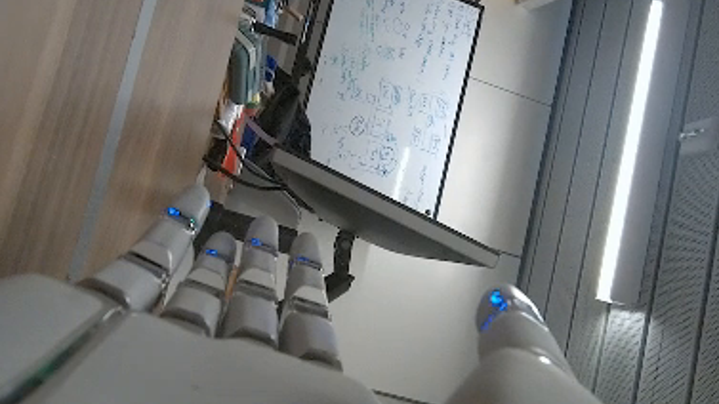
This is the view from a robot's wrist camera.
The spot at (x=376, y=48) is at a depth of 2.32 metres.
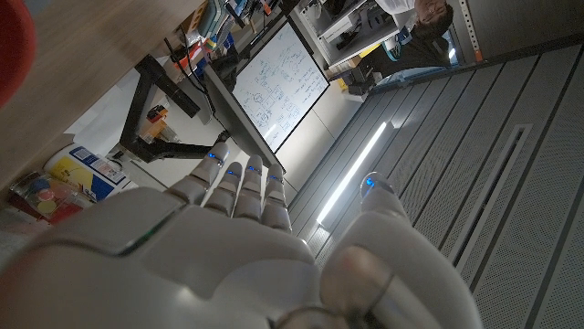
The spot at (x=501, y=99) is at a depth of 1.63 metres.
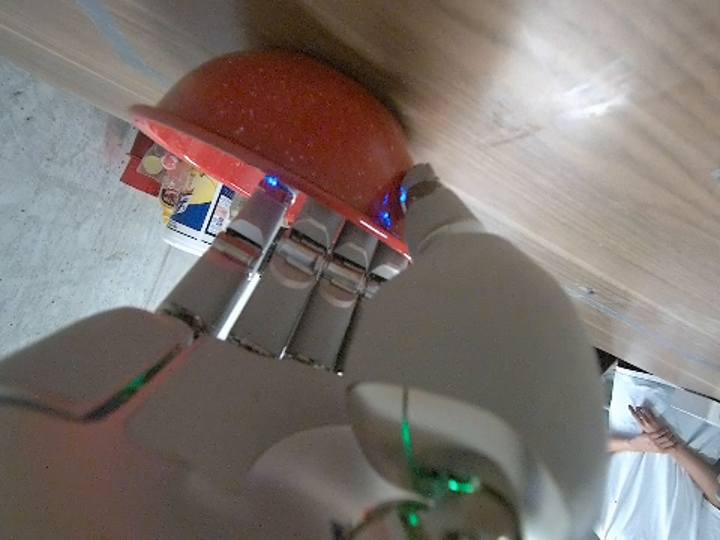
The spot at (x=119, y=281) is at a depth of 1.01 metres.
